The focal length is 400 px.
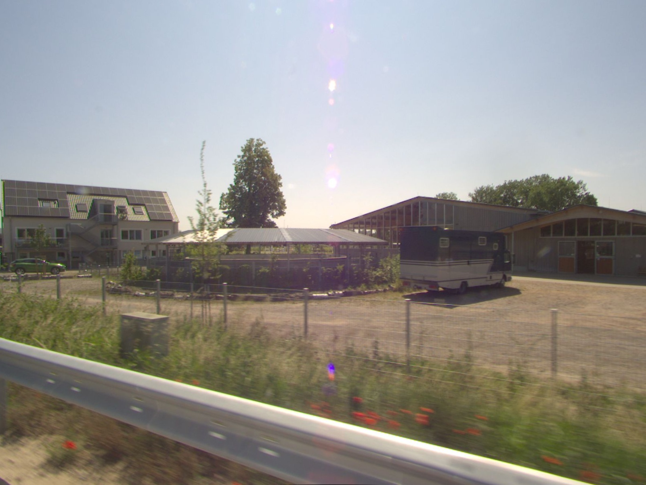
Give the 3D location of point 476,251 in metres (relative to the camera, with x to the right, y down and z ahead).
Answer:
(8.86, 0.52, 22.75)

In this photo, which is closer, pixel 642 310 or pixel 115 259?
pixel 642 310

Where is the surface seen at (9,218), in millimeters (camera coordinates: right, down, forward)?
(-35865, -2693, 45859)

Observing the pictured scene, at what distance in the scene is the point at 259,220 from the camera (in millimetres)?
45746

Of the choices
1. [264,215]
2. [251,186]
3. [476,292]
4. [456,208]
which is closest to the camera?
[476,292]

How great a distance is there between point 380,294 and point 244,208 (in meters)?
26.5

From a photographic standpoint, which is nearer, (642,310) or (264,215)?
(642,310)

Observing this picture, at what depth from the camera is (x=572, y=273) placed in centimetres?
3314

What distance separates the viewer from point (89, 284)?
28131mm

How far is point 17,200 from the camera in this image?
157 ft

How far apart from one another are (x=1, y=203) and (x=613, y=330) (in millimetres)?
57607

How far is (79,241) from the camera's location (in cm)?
5004

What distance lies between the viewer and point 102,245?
49.4 m

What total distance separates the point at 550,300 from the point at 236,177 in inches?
1388

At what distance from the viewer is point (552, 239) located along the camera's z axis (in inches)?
1359

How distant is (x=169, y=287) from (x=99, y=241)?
110 feet

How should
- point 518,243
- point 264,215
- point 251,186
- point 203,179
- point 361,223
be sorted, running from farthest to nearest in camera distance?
point 361,223, point 264,215, point 251,186, point 518,243, point 203,179

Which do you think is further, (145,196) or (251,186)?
(145,196)

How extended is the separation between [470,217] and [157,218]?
41.2 metres

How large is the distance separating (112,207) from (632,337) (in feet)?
182

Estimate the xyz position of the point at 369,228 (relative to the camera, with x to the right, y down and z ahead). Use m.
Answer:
(6.11, -1.76, 51.94)

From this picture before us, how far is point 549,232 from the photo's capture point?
38.9 meters

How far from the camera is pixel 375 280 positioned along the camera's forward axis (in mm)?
28403
